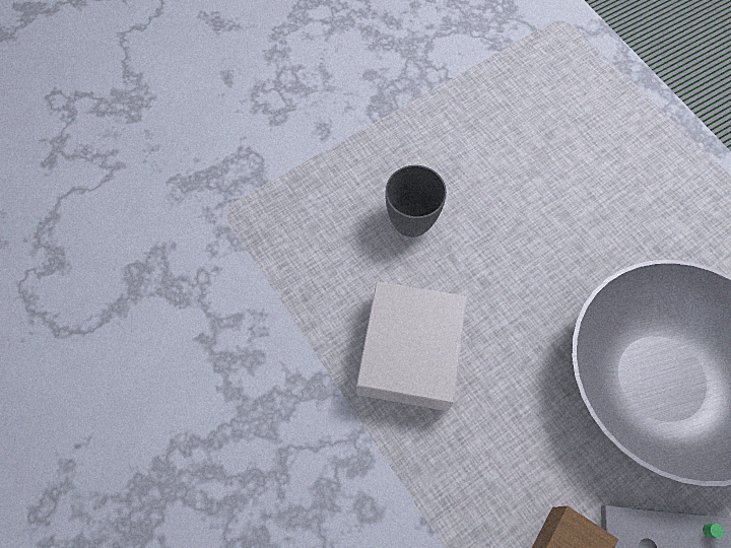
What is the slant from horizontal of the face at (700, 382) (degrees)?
0°

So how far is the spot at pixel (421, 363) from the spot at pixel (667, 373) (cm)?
19.1 cm

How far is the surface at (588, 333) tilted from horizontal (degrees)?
52°

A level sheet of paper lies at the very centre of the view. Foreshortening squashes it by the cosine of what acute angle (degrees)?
22°

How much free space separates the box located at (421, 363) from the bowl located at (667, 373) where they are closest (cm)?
7.7 cm

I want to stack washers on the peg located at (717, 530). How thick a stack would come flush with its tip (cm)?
1.0 cm

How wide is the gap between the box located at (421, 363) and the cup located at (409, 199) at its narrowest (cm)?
5.0 cm

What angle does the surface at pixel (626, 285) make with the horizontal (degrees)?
59°

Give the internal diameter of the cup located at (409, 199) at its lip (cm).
4.5 cm

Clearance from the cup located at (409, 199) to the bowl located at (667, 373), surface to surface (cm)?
12.7 cm

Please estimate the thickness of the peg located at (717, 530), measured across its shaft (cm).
0.9 cm

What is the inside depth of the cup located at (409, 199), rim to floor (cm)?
4.7 cm

